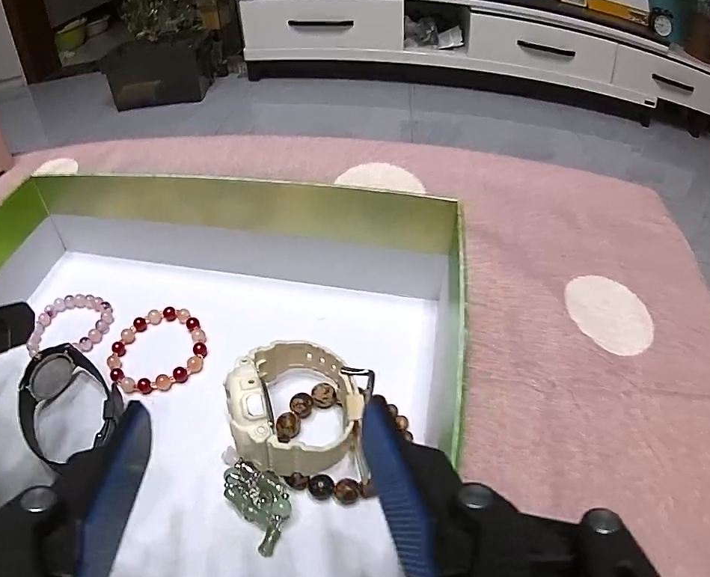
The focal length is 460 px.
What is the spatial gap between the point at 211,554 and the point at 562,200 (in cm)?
35.8

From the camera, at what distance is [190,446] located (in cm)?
20.4

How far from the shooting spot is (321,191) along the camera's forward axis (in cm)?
23.3

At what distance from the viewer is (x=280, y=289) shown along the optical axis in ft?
0.909

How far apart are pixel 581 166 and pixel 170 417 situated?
1446 mm

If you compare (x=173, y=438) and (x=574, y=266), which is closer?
(x=173, y=438)

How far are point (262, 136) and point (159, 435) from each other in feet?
0.965

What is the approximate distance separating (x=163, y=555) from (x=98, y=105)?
1972 millimetres

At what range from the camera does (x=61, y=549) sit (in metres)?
0.057

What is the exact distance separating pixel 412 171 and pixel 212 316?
205 mm

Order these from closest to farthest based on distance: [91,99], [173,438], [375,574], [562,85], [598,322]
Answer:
[375,574] → [173,438] → [598,322] → [562,85] → [91,99]

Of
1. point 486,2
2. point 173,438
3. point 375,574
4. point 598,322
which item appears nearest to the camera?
point 375,574

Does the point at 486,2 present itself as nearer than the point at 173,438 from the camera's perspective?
No

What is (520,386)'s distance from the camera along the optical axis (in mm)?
237

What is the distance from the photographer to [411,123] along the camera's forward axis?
1.425 metres

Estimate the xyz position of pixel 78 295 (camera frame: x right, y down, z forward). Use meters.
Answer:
(-0.177, 0.004, 0.260)

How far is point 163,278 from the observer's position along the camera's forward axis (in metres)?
0.281

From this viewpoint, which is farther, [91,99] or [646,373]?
[91,99]

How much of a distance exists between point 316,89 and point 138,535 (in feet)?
5.457

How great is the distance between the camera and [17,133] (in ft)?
4.904

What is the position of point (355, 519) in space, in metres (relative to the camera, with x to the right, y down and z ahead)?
(0.004, 0.100, 0.184)

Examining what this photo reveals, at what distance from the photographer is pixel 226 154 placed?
0.389m

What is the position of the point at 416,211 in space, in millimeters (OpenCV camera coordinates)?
(32, -39, 232)
